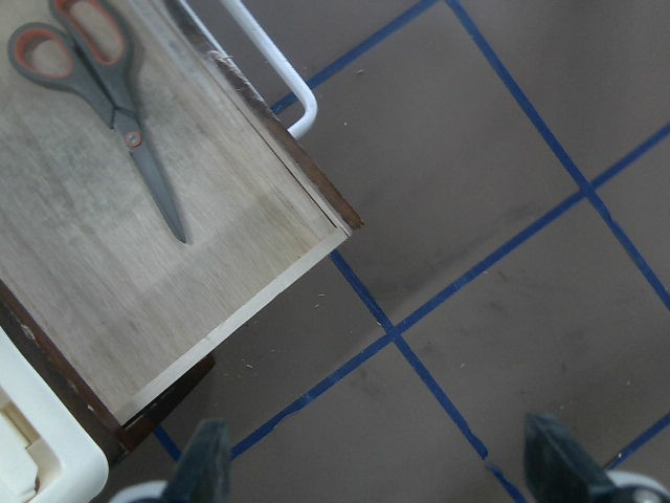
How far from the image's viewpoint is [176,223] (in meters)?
0.345

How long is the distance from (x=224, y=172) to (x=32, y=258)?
0.144 m

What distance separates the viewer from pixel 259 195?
1.149ft

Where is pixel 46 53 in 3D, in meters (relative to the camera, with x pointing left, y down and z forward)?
(0.205, -0.141, 0.342)

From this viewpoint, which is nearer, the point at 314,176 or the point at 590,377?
the point at 314,176

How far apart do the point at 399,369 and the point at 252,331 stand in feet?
0.484

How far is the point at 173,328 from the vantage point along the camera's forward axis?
34.2cm

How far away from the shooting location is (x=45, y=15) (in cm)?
34.3

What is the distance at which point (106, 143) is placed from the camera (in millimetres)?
343

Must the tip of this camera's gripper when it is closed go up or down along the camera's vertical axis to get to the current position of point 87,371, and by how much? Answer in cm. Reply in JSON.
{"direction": "down", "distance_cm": 2.4}

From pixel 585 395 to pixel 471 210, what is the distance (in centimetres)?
21.6

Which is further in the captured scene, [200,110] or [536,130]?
[536,130]

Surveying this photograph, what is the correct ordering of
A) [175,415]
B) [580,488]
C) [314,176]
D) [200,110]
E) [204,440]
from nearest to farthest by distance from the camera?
[580,488]
[204,440]
[314,176]
[200,110]
[175,415]

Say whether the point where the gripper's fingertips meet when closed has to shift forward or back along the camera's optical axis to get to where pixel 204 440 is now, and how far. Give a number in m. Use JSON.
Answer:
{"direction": "back", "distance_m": 0.029}

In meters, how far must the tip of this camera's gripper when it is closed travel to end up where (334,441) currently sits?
0.338

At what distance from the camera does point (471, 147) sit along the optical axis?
47.4cm

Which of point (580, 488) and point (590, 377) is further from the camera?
point (590, 377)

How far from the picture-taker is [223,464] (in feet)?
0.459

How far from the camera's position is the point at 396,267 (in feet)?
1.555

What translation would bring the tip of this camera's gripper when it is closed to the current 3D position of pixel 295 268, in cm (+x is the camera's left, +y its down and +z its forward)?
(3.8, -4.8, 14.6)

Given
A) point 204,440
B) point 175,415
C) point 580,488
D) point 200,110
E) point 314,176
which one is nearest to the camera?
point 580,488

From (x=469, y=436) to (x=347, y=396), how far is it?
127 mm

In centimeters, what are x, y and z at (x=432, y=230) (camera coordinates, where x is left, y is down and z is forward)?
(-9.4, -2.2, 47.4)

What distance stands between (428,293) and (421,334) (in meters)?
0.041

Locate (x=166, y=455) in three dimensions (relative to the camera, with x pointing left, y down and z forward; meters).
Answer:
(0.164, 0.196, 0.470)

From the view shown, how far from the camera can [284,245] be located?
350 mm

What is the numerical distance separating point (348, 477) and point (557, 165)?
36.8 centimetres
